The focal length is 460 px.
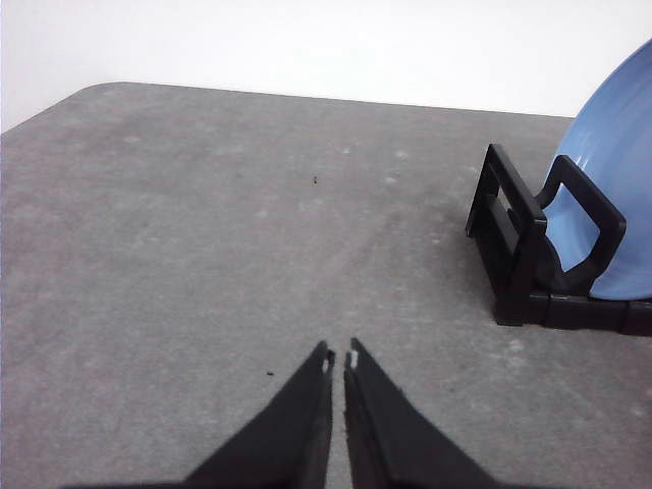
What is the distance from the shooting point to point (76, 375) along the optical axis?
9.84 inches

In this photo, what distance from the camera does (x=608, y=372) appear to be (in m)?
0.277

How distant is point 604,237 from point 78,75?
0.744 meters

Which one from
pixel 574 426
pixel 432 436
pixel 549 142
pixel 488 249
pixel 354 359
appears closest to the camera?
pixel 432 436

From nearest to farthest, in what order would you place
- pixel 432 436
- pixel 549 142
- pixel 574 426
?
pixel 432 436, pixel 574 426, pixel 549 142

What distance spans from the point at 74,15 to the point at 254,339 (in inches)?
24.75

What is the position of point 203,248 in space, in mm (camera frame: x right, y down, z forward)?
(-105, 3, 356)

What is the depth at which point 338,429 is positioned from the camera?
0.765 feet

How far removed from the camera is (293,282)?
327mm

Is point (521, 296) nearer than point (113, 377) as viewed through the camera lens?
No

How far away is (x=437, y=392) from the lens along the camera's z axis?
256 mm

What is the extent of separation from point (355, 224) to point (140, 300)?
7.17 inches

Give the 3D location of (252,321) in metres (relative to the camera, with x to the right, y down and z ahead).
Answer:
(-0.055, 0.049, 0.292)

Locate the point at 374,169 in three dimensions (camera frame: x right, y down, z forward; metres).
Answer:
(0.038, -0.080, 0.500)

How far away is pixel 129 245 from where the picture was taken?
354mm

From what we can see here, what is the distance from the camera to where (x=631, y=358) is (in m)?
0.289

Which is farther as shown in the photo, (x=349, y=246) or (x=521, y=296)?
(x=349, y=246)

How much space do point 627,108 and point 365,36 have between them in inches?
15.56

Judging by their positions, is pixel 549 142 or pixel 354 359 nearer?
pixel 354 359

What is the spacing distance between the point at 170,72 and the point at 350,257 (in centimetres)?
50.5

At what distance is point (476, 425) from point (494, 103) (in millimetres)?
576

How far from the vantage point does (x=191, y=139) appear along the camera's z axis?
0.536m

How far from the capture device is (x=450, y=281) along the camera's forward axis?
34.2cm
